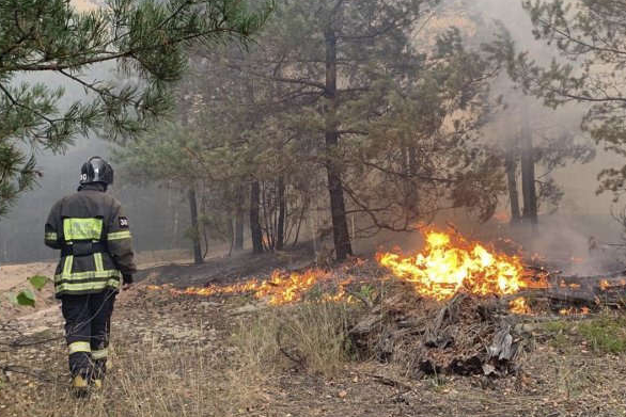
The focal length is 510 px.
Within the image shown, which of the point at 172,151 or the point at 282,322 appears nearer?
the point at 282,322

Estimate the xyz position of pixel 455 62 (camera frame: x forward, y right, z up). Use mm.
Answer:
(12512, 3525, 3617)

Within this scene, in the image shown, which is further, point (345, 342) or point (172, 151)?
point (172, 151)

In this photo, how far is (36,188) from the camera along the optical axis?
37.6m

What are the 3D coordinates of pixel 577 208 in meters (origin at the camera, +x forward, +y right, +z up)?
(27.34, 14.27, 0.00)

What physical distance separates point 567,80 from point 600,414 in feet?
30.9

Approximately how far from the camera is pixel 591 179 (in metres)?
35.4

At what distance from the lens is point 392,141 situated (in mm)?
11503

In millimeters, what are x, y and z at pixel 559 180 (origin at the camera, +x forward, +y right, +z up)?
(37149, 18056, 2038)

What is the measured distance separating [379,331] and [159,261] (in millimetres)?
20507

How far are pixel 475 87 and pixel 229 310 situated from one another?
34.9 feet

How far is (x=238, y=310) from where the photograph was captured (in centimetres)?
856

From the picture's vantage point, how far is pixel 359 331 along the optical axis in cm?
511

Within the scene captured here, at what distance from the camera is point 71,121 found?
3457 millimetres

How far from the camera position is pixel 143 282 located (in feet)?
50.2

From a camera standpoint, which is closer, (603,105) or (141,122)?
(141,122)

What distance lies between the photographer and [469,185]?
12.8 m

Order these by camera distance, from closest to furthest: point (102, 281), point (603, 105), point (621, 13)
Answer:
point (102, 281) < point (621, 13) < point (603, 105)

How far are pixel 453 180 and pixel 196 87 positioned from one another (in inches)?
358

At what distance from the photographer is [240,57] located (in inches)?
538

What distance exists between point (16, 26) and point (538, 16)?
36.4ft

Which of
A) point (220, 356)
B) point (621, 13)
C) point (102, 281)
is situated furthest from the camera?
point (621, 13)

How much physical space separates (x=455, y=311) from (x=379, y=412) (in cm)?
168
